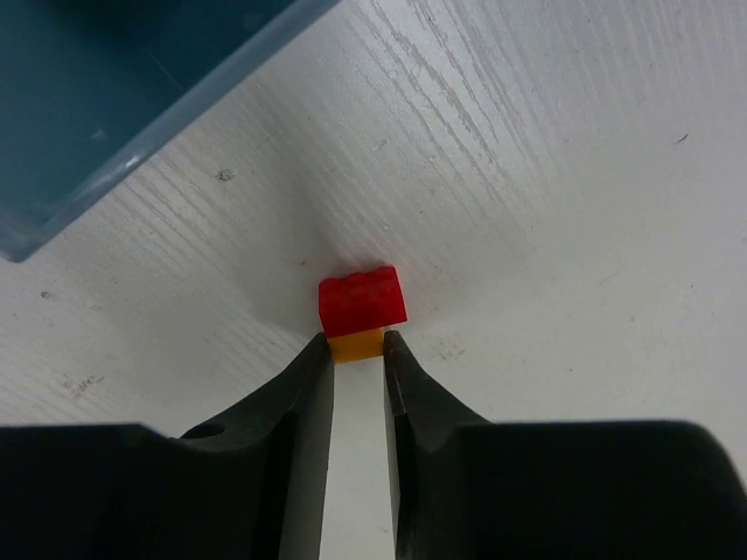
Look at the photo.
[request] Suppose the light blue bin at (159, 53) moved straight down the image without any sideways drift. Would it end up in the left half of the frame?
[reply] yes
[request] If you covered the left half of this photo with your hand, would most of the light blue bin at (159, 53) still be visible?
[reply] no
